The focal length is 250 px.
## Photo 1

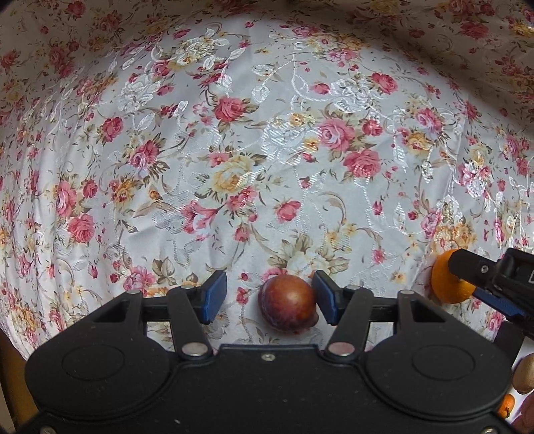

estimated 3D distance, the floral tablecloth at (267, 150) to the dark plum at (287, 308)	107 mm
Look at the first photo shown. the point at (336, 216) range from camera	169 mm
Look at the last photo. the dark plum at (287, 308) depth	135 mm
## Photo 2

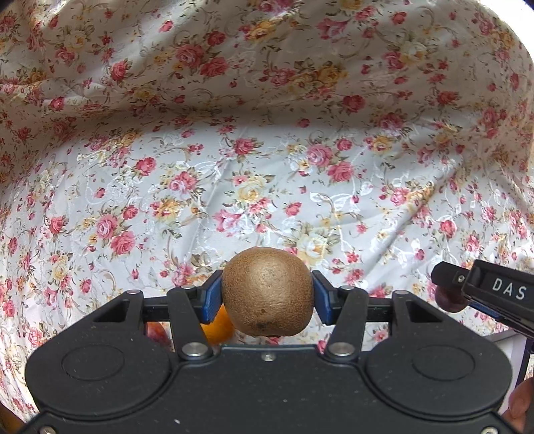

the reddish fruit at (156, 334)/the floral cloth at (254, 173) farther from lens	the floral cloth
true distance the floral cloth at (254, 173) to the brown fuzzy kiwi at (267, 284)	155 mm
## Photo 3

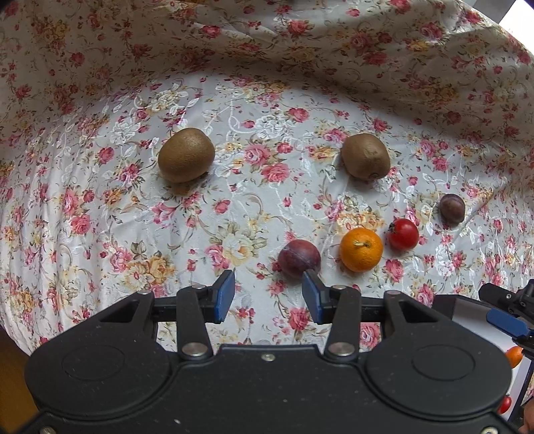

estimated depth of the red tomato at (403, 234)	232 mm
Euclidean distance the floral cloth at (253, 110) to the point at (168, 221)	163 mm
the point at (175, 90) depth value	285 mm
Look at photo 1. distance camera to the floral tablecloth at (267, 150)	173 mm
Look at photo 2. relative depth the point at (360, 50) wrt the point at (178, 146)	-71 mm
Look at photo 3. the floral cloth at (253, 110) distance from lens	283 mm
